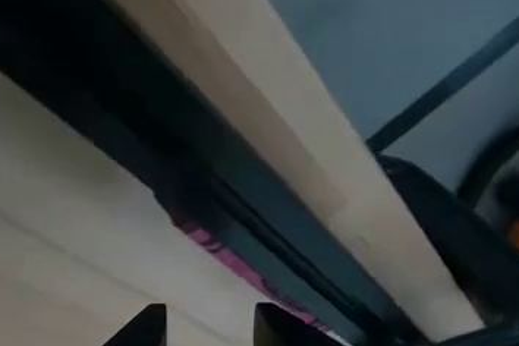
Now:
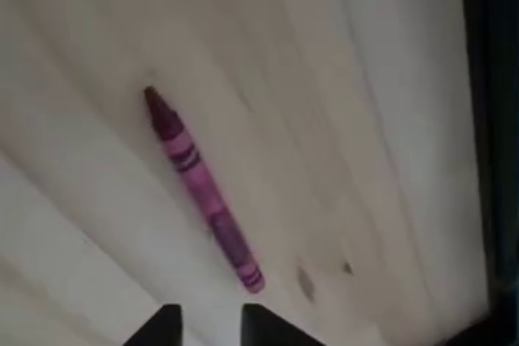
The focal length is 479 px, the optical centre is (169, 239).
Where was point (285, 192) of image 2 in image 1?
[22, 336]
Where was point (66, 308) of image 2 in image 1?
out of view
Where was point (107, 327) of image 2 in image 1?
out of view
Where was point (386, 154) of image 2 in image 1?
[141, 279]
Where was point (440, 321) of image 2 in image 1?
out of view
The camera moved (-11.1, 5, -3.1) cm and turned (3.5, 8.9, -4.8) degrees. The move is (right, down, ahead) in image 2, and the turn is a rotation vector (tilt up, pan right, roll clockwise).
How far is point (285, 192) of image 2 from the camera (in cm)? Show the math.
Same point in image 1: (22, 336)
Lens distortion: small
Without the rotation = (22, 336) rotated by (-3.5, -8.9, 4.8) degrees = (-77, 357)
Parallax in x = -77 - 285 = -362 px
Pixels from centre = -77 - 169 = -246 px
Depth = (focal length · move right - pixels from centre · move ahead) / parallax = (479 · (-11.1) - (-246) · (-3.1)) / (-362) = (-5316.9 - 762.6) / (-362) = -6079.5 / (-362) = 16.8 cm
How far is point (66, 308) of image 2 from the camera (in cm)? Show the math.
Same point in image 1: out of view, so can't triangulate
Estimated depth ≈ 16.7 cm
